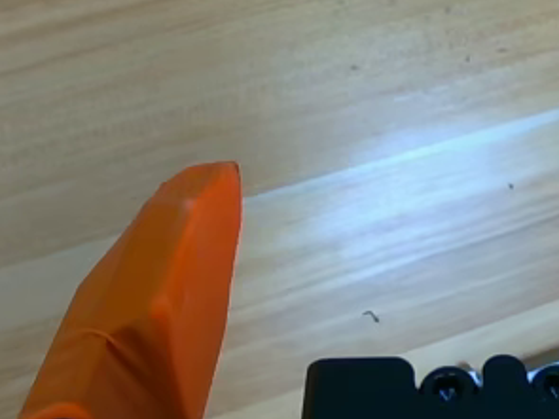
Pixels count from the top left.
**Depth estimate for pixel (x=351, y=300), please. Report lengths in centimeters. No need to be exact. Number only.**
35

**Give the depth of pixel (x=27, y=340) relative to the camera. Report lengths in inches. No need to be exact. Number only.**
14

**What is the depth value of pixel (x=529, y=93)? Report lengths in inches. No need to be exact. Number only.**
14

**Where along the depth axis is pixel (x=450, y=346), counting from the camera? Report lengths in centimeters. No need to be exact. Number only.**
36

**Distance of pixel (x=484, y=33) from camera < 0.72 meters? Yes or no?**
yes

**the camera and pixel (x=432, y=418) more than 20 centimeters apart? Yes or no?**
no

